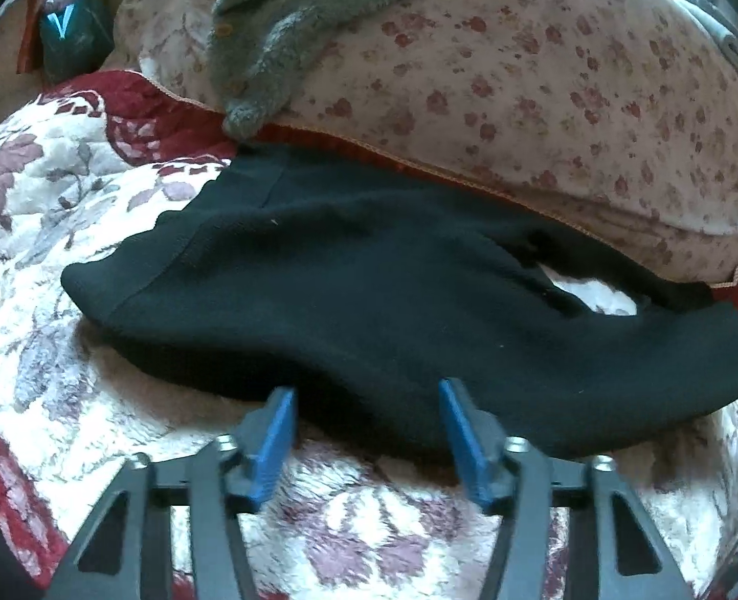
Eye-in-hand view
Relative to the camera, the pale quilt @ (552, 103) sits at a depth of 11.3 inches.
Of the grey knitted garment @ (271, 51) and the point at (499, 313), the more distant from the viewpoint is the grey knitted garment @ (271, 51).
The point at (321, 120) has a depth from the camera of 13.4 inches.
Measured in 3D, the distance from the pale quilt @ (552, 103) to the grey knitted garment @ (271, 51) is 13.5 inches.
